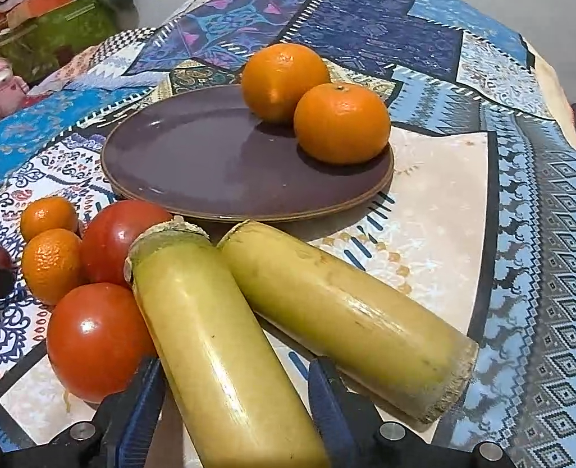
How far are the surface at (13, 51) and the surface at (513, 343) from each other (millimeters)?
Straight line: 1838 millimeters.
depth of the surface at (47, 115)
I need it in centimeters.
It's 31.8 centimeters away.
